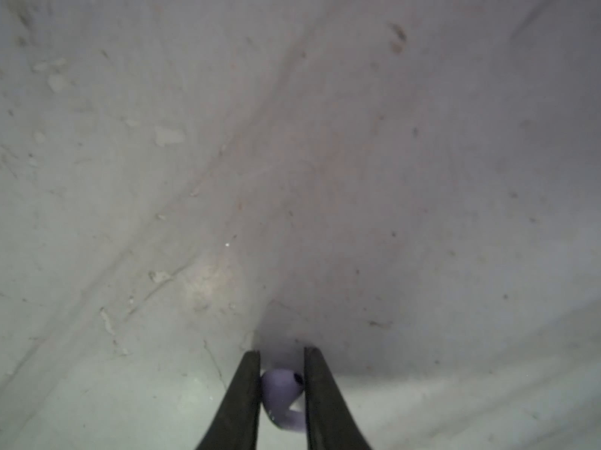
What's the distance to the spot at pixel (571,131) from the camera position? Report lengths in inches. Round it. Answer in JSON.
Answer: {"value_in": 3}
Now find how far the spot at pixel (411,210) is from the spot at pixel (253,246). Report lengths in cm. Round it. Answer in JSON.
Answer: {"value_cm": 5}
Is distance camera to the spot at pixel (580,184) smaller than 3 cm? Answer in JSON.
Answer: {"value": false}
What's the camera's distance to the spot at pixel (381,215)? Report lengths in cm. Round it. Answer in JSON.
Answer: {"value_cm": 8}
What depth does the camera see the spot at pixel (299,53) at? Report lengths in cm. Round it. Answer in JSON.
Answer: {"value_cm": 7}
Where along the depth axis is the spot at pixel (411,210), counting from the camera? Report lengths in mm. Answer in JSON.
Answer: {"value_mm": 79}
